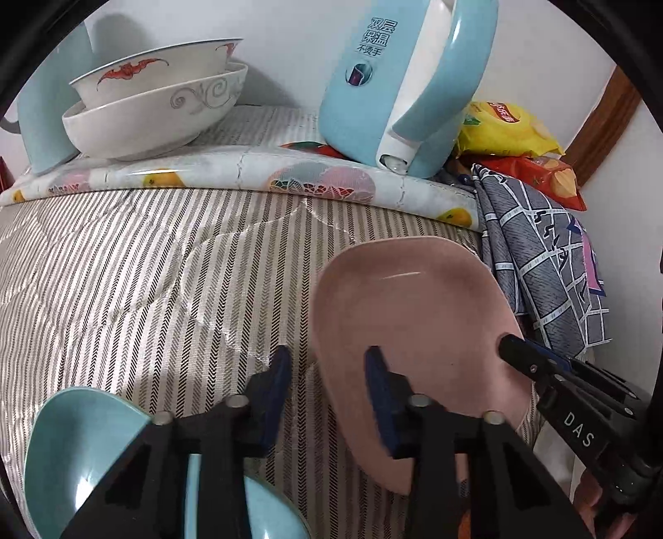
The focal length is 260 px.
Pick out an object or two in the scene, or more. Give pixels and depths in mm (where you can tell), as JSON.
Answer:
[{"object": "light blue plate", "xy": [78, 452]}, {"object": "fruit-print mat", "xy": [248, 174], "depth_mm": 163}, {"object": "pink plate", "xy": [414, 324], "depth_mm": 158}, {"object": "blue kettle", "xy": [397, 86], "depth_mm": 144}]

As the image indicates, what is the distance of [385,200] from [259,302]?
122mm

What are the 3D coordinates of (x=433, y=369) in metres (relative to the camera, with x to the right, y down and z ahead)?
(0.068, 0.052, 0.147)

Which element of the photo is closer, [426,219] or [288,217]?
[288,217]

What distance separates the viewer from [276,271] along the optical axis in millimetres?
155

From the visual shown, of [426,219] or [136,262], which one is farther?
[426,219]

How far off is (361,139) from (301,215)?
92 millimetres

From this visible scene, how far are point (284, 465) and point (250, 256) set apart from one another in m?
0.12

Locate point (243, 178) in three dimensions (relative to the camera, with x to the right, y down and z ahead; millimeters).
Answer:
(-61, -78, 164)

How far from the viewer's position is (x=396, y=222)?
201 millimetres

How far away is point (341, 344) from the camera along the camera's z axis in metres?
0.14

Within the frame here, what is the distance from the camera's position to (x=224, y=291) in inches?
5.54

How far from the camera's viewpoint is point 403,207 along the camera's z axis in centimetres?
19.3

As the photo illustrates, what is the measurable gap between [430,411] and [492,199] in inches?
7.38

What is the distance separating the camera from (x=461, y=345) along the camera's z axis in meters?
0.16

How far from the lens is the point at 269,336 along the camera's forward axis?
135mm

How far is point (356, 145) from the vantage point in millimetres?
202

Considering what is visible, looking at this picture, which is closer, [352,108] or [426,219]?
[352,108]
